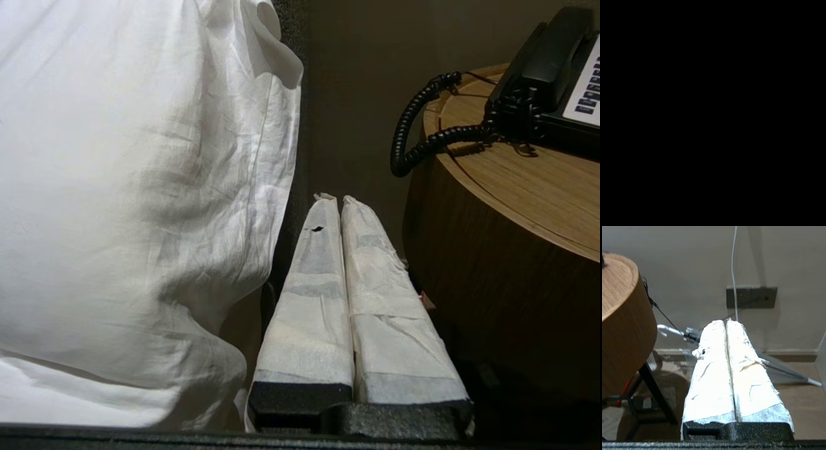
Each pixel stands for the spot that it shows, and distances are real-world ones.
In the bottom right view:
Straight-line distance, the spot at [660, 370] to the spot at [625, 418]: 26.1 centimeters.
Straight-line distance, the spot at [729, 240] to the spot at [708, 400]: 59.3 centimeters.
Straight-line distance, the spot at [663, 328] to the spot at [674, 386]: 28.2 centimeters.
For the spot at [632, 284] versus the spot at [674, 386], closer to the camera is the spot at [632, 284].
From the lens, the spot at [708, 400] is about 6.9 centimeters away.
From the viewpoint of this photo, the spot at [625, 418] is 79.9 centimeters away.
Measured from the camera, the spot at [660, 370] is 97.1 centimeters away.
